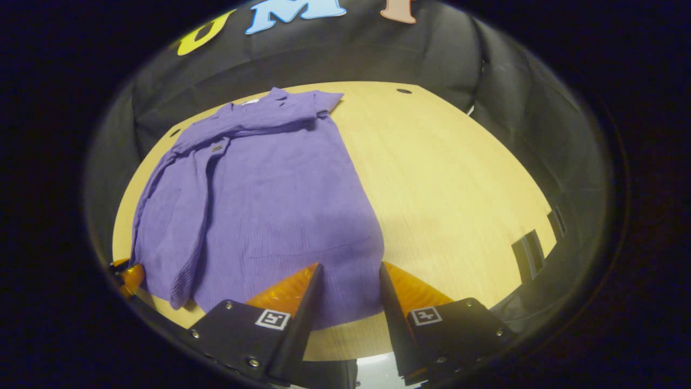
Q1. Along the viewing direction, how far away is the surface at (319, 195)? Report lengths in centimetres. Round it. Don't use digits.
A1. Eighteen centimetres

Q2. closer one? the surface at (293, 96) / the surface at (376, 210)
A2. The surface at (376, 210)

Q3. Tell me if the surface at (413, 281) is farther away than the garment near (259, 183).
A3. No

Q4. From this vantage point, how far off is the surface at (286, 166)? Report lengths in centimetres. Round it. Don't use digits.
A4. Twenty centimetres

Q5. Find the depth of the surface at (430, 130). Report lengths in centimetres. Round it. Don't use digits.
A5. Twenty-nine centimetres

